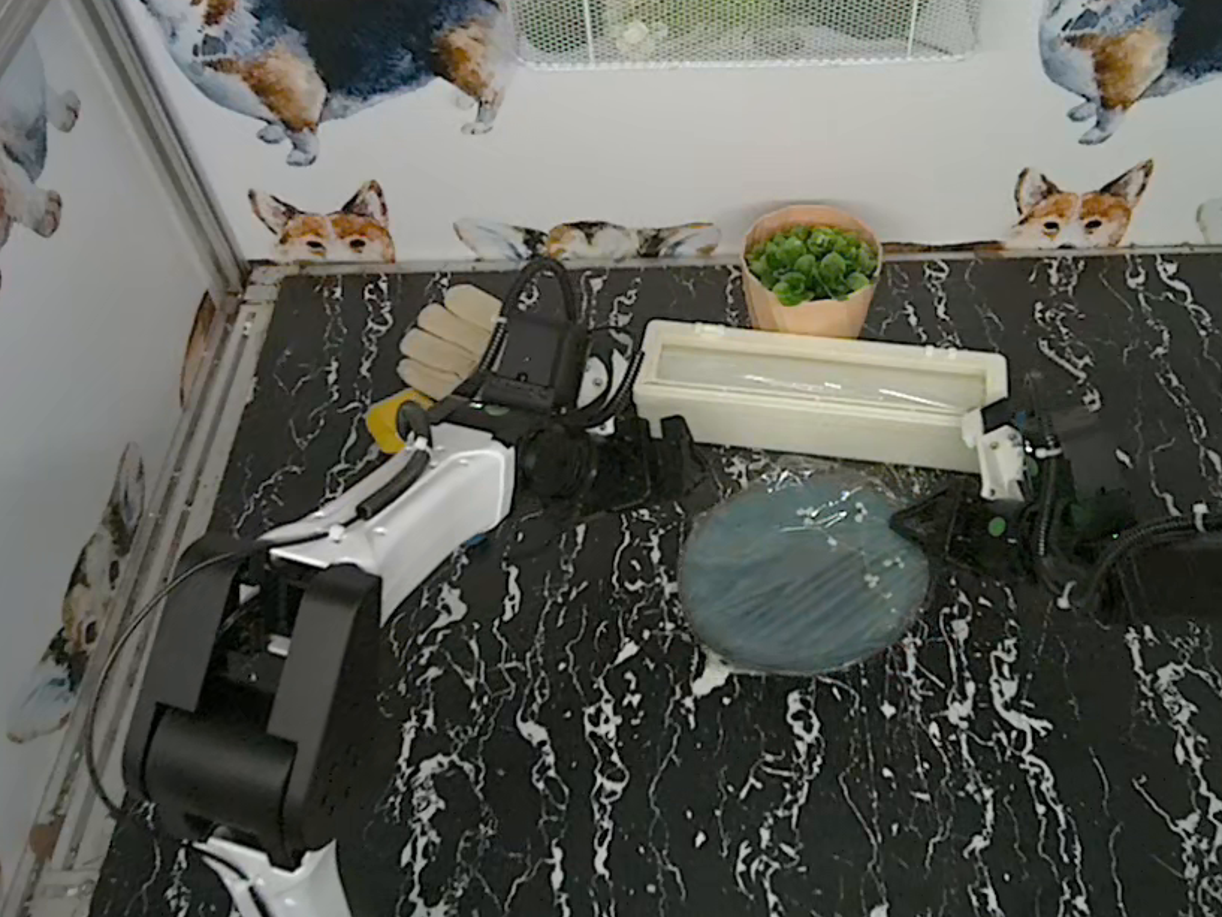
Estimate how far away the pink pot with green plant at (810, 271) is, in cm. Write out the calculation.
Edges: (744, 271), (877, 271)
Real span ≈ 12.5 cm
Span in pixels = 877 - 744 = 133 px
Focal length ≈ 1120 px
Distance = focal length · real span / span in pixels = 1120 · 12.5 / 133 = 105.3 cm
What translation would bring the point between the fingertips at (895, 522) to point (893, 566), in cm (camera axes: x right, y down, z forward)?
-0.6, 3.3, -2.8
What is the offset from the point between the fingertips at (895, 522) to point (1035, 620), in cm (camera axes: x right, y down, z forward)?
11.7, 8.0, -2.5
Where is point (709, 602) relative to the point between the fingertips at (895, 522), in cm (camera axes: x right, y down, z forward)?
-16.4, 6.2, -3.7
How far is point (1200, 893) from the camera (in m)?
0.82
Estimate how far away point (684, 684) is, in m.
0.93
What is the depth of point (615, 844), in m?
0.85
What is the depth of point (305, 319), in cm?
120.9
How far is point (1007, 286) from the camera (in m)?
1.23
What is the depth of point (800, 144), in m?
1.15
